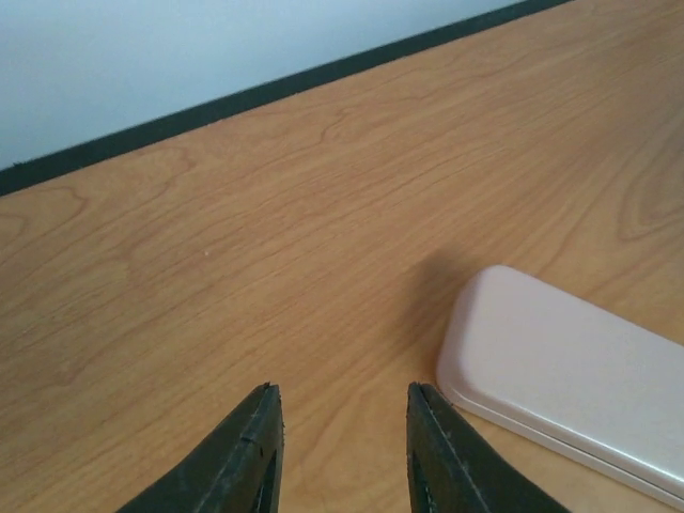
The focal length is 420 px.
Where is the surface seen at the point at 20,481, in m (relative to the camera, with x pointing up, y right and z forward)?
(-0.087, -0.123, 0.161)

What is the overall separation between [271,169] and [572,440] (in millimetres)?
206

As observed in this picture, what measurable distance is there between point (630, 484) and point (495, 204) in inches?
6.39

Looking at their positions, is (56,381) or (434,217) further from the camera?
(434,217)

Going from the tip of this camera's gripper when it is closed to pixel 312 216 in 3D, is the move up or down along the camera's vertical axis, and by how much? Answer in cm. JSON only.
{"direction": "up", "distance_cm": 5.8}

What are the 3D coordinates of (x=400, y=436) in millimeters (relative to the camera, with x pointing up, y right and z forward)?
(-83, 29, 192)

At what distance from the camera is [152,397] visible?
0.182 m

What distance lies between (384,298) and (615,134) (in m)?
0.243

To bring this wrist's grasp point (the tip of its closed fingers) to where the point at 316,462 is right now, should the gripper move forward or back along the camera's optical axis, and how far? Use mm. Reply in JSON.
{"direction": "forward", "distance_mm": 87}

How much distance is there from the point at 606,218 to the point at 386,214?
6.07 inches

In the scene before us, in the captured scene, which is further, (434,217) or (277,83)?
(277,83)

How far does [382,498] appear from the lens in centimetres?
17.9

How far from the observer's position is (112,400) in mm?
179

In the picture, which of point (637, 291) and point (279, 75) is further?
point (279, 75)

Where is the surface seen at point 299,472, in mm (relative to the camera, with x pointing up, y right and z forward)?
(-92, -17, 179)

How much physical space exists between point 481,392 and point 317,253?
106mm

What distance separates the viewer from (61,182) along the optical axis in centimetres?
22.3

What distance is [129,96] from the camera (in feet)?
0.817

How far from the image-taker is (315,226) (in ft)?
0.774

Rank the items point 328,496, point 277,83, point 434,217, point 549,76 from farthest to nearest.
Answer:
point 549,76, point 277,83, point 434,217, point 328,496

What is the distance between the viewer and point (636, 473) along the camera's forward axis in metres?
0.186

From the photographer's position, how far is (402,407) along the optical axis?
199 mm

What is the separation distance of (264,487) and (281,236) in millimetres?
157

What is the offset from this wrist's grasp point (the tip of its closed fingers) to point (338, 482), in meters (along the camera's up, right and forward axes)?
(-0.062, -0.001, 0.084)

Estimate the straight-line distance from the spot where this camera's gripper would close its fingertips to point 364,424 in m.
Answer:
0.106

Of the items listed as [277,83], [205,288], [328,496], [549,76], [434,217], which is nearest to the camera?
[328,496]

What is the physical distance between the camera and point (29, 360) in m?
0.180
